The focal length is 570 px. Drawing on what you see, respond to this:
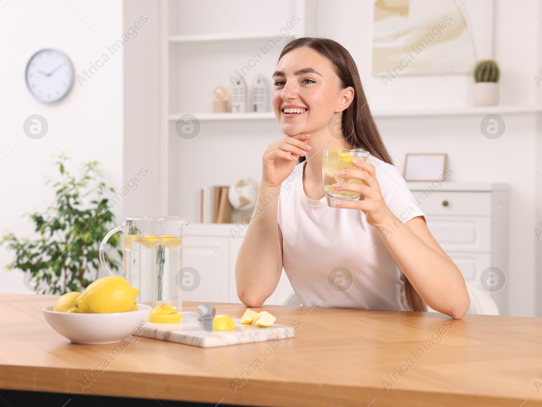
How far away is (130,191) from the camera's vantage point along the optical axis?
358cm

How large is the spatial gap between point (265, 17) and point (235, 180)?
1156 mm

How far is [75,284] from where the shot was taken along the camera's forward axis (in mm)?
3333

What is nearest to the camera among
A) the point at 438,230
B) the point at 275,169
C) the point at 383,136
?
the point at 275,169

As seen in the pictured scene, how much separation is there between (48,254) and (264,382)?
2.83 m

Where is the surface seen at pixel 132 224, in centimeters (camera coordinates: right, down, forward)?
(-26, 4, 106)

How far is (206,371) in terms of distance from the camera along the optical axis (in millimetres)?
786

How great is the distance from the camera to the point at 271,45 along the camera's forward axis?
3.88 metres

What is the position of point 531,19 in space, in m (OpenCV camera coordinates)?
(1.61, -1.13, 3.55)

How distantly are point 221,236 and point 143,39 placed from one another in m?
1.39

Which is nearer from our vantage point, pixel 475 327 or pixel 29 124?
pixel 475 327

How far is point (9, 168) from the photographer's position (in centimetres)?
373

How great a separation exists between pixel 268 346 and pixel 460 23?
325 centimetres

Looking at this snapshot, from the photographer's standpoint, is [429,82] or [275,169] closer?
[275,169]

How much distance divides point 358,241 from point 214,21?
2.96 metres

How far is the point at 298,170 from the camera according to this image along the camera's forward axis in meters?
1.85

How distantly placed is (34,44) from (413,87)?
2461 mm

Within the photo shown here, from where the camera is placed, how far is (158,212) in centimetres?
392

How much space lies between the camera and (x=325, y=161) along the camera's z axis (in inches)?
47.1

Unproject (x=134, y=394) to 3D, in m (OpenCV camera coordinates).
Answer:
(-0.19, 0.26, 0.78)

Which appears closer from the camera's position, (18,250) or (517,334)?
(517,334)

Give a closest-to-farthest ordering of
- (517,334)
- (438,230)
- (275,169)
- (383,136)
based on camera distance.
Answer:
(517,334), (275,169), (438,230), (383,136)

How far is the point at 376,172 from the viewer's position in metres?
1.59
